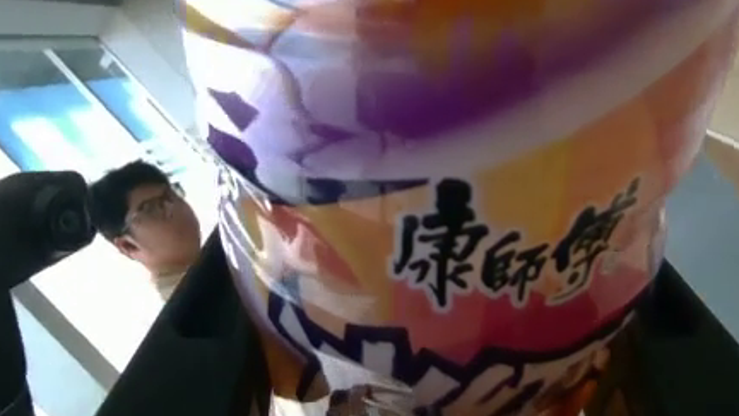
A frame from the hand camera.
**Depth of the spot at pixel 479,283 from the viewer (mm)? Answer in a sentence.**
It's roughly 65 mm from the lens.

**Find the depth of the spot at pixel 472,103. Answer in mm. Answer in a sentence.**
It's roughly 54 mm from the lens.

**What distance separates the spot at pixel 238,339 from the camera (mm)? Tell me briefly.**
Approximately 80 mm.

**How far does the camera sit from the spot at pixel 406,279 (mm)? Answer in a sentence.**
It's about 65 mm away.

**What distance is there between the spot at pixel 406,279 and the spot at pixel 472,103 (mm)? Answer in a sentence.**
That's roughly 22 mm.

